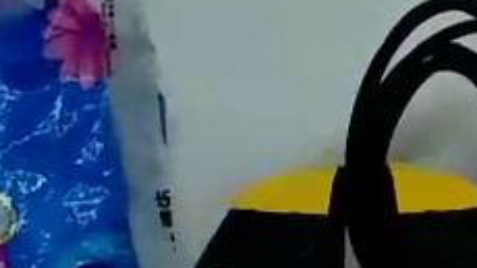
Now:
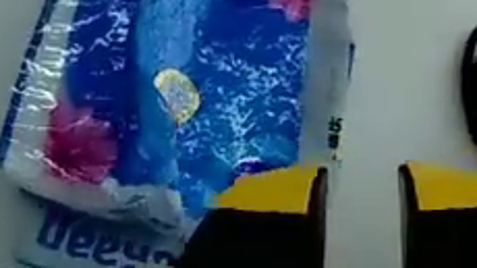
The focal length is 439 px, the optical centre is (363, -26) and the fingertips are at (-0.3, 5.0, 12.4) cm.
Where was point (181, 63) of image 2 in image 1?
out of view
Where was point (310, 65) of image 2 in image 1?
[122, 133]
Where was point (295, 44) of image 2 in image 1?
[96, 115]
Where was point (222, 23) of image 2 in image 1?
[17, 116]
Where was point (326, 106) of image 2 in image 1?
[150, 179]
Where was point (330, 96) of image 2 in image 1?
[152, 165]
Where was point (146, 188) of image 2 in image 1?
out of view
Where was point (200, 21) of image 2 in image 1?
out of view
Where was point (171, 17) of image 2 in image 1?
out of view
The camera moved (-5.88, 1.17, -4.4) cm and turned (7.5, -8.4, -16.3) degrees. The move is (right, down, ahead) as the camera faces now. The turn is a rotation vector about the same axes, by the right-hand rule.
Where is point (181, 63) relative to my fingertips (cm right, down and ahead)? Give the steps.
Same point in image 1: out of view, so can't triangulate
Estimated depth ≈ 14.6 cm
Right of the camera ≈ -6.5 cm
Down from the camera ≈ 3.2 cm
From the fingertips = (right, down, depth) − fingertips = (-6.5, 3.2, 14.6) − (-0.3, 5.0, 12.4) = (-6.2, -1.8, 2.2) cm
Between the fingers? no
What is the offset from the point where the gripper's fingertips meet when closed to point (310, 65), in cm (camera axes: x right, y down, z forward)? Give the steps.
Same point in image 1: (122, 133)
Lens distortion: too large to triangulate
Estimated depth ≈ 17.9 cm
Right of the camera = (x − centre x) × depth / focal length = (310 − 363) × 17.9 / 439 = -2.2 cm
Down from the camera = (y − centre y) × depth / focal length = (65 − (-26)) × 17.9 / 439 = 3.7 cm
From the fingertips = (right, down, depth) − fingertips = (-2.2, 3.7, 17.9) − (-0.3, 5.0, 12.4) = (-1.9, -1.3, 5.5) cm
Between the fingers? no
